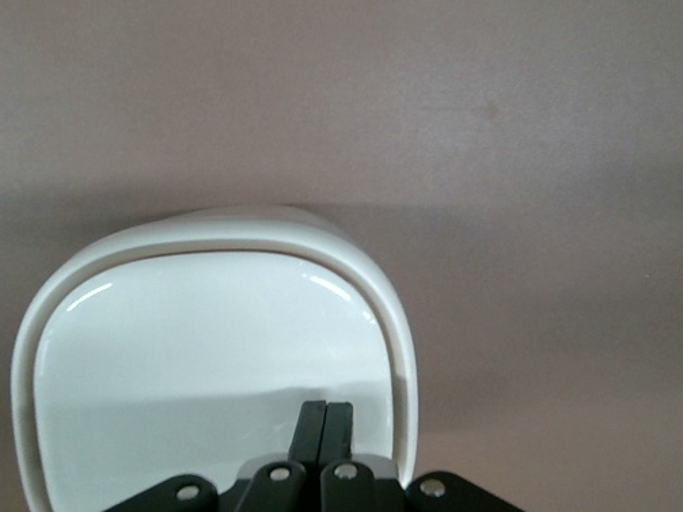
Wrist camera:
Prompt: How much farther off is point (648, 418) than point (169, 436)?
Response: 16.2 centimetres

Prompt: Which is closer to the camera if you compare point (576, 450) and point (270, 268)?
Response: point (270, 268)

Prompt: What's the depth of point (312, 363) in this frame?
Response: 17.0 centimetres

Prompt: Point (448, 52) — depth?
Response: 28.8 centimetres

